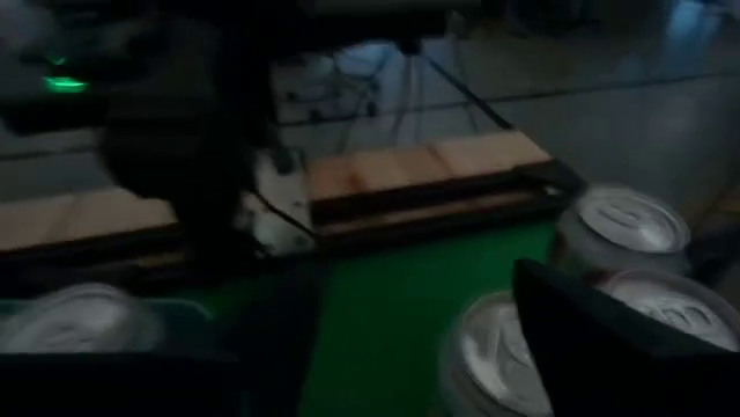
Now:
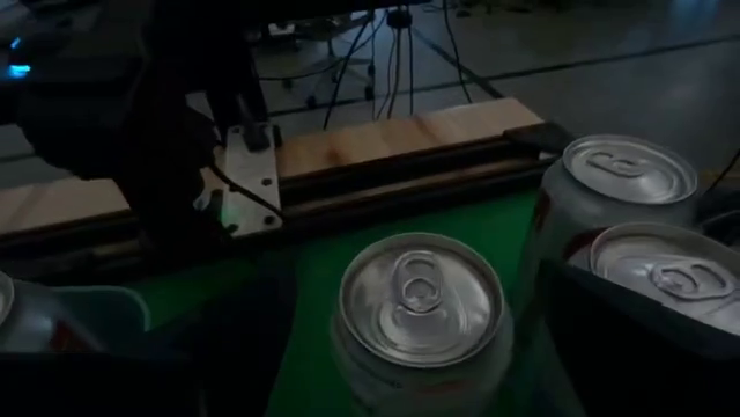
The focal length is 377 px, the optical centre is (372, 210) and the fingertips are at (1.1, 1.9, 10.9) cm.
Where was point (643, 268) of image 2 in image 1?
[647, 306]
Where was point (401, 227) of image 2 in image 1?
[423, 252]
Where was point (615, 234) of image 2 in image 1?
[623, 277]
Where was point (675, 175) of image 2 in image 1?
[671, 227]
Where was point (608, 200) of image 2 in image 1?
[616, 247]
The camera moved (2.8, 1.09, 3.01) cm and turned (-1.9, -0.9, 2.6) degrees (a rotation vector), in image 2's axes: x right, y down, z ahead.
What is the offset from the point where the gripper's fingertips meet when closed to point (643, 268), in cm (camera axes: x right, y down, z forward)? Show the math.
Same point in image 1: (647, 306)
Lens distortion: small, but the shift is too small to rely on once the turn is undone
Depth by eye ≈ 13.0 cm
Right of the camera ≈ 9.5 cm
Down from the camera ≈ 2.0 cm
From the fingertips = (right, down, depth) - fingertips = (9.5, 2.0, 13.0) - (1.1, 1.9, 10.9) = (8.4, 0.1, 2.1) cm
Would closing now pinch that exact spot? no
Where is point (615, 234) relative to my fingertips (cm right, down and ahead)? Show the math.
Same point in image 1: (623, 277)
Lens distortion: small
Without the rotation = (623, 277) rotated by (1.9, 0.9, -2.6) degrees = (633, 253)
Parallax in y = 253 - 234 = 19 px
Pixels from centre = 253 - 210 = 43 px
Depth = (focal length * move down - pixels from centre * move ahead) / parallax = (377 * 1.09 - 43 * 3.01) / 19 = (410.93 - 129.43) / 19 = 281.5 / 19 = 14.8 cm
Right of the camera = (x - centre x) * depth / focal length = (615 - 372) * 14.8 / 377 = 9.5 cm
Down from the camera = (y - centre y) * depth / focal length = (234 - 210) * 14.8 / 377 = 0.9 cm
From the fingertips = (right, down, depth) - fingertips = (9.5, 0.9, 14.8) - (1.1, 1.9, 10.9) = (8.4, -1.0, 3.9) cm
Would closing now pinch that exact spot? no
